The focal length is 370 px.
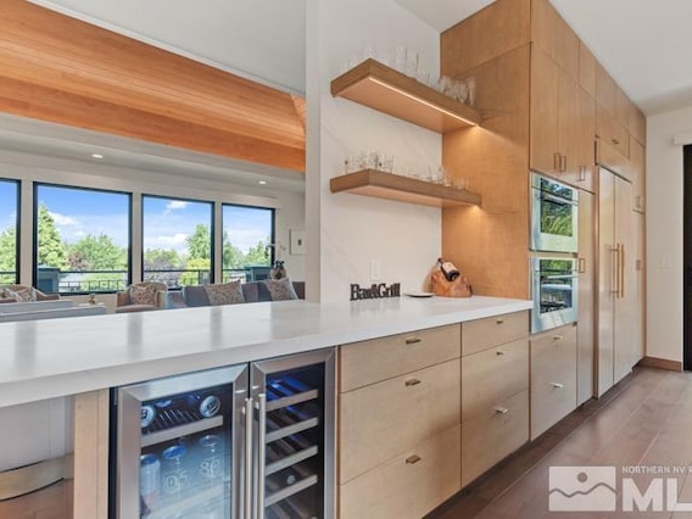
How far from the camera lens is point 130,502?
883mm

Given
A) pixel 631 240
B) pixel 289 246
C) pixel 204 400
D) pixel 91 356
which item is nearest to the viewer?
pixel 91 356

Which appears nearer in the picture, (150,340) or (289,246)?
(150,340)

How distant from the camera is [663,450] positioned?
2161 millimetres

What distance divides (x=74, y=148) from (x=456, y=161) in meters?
4.91

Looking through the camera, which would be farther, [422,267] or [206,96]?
[206,96]

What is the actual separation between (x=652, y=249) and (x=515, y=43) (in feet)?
10.3

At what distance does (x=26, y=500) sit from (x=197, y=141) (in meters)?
5.05

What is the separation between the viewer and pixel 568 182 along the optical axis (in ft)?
8.41

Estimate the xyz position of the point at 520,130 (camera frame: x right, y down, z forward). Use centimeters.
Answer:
(105, -77, 220)

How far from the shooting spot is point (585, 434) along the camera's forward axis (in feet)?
7.79

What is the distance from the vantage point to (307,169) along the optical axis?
80.9 inches

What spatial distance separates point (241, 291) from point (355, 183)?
3.68m

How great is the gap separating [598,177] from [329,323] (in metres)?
2.76

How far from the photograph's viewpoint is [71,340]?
1.07 m

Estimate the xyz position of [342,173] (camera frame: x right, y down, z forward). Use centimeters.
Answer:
(-2, -48, 206)

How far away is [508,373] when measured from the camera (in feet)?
6.43

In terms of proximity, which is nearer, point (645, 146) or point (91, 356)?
point (91, 356)

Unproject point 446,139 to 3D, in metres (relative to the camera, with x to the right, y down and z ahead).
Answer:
(0.72, -0.86, 2.62)

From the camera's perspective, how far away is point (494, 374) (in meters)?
1.86

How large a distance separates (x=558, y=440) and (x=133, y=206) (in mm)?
6385

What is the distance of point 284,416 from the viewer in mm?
1275

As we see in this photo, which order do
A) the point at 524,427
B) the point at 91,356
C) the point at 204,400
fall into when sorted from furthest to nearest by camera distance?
1. the point at 524,427
2. the point at 204,400
3. the point at 91,356
